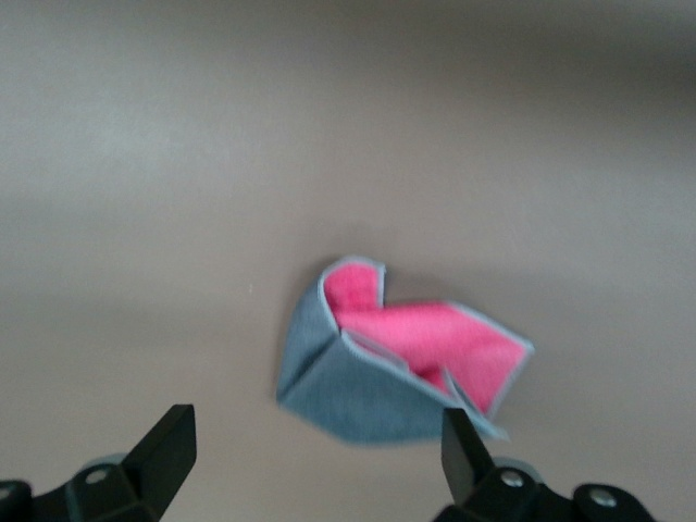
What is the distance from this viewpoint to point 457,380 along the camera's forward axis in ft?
1.18

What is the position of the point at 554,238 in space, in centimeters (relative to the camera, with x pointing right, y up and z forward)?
(17.3, 2.0, 35.7)

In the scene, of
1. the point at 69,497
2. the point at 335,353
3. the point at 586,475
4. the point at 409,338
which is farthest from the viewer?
the point at 586,475

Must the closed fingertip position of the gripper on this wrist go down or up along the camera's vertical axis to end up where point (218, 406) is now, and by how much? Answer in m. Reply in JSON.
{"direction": "down", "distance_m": 0.064}

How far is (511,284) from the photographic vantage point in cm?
36.1

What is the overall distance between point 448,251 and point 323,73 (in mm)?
176

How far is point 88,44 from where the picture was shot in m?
0.32

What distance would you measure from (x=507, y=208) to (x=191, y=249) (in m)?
0.26

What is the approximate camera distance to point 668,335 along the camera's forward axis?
1.229ft

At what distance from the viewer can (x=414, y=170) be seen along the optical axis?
0.34 meters

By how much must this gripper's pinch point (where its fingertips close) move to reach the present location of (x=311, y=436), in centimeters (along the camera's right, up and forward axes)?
(-2.4, -9.4, 20.7)

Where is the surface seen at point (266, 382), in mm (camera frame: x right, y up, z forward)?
(-72, -103, 361)

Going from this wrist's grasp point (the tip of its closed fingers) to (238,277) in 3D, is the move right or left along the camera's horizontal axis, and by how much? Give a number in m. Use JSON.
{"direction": "left", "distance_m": 0.082}

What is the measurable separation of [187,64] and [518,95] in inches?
10.36

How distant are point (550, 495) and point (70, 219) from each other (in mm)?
369

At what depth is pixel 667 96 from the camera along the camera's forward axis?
345 mm

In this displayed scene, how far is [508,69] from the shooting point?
1.103 feet

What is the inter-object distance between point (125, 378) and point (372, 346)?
0.21m

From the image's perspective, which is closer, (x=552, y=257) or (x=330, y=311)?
(x=330, y=311)

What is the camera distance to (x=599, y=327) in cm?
37.0

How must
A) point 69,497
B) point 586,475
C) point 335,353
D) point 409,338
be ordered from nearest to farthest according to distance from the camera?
point 69,497 → point 335,353 → point 409,338 → point 586,475

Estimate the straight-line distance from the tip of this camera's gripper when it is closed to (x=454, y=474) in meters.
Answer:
0.06

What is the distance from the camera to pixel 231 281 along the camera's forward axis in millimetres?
348

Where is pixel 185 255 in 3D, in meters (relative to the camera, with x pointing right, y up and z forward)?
(-0.135, 0.006, 0.342)

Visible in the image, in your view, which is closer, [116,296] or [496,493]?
[496,493]

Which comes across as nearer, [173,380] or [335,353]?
[335,353]

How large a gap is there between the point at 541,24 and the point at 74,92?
0.37 metres
